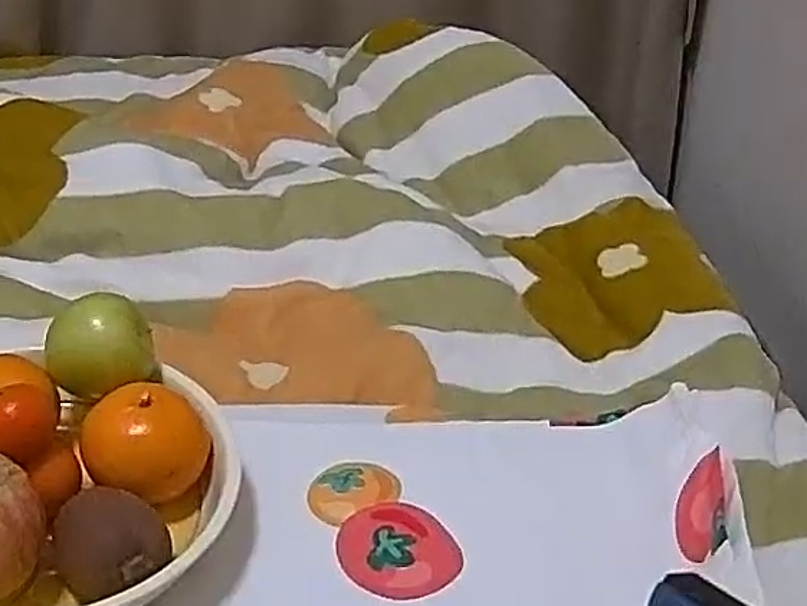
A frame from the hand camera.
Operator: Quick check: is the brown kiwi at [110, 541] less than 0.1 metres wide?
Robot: Yes.
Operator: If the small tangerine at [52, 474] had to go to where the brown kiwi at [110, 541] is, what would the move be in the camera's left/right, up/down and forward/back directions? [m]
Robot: right 0.034 / down 0.023 / back 0.042
